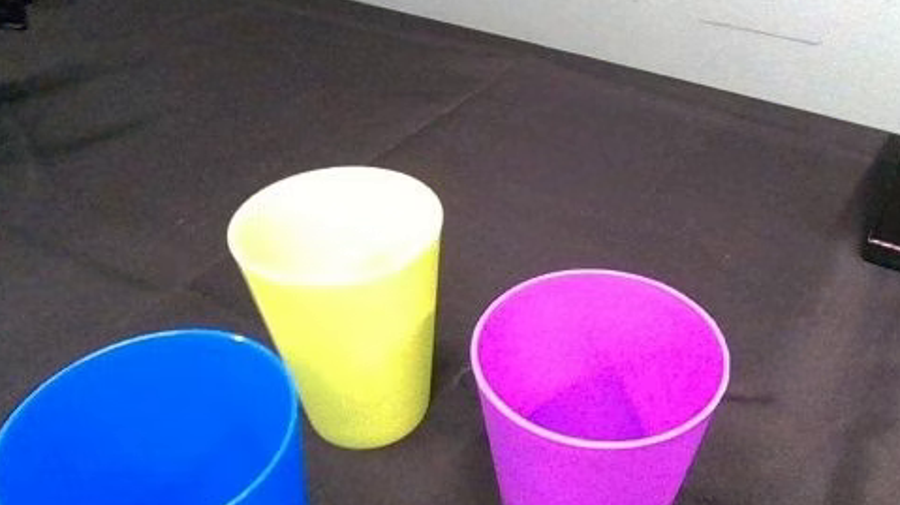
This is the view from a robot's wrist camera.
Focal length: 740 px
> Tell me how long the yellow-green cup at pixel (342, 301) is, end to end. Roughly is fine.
about 96 millimeters
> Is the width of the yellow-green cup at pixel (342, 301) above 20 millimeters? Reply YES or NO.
YES
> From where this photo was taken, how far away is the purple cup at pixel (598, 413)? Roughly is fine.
about 237 millimeters
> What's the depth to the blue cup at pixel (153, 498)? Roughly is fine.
about 207 millimeters
